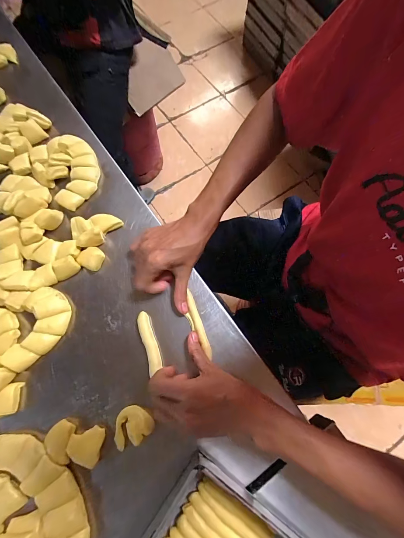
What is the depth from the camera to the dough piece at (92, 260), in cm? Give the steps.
Edges: (80, 252), (102, 264)
Real size parallel to the image plane ≈ 4.1 cm
Size in the image = √((102 - 80)² + (264 - 252)²) = 25 px
Focal length ≈ 250 px
Distance from the camera = focal length · real size / size in the image = 250 · 4.1 / 25 = 41.0 cm
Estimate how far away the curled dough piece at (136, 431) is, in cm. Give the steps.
Edges: (134, 405), (134, 446)
Real size parallel to the image plane ≈ 5.4 cm
Size in the image = 446 - 405 = 41 px
Distance from the camera = focal length · real size / size in the image = 250 · 5.4 / 41 = 32.9 cm
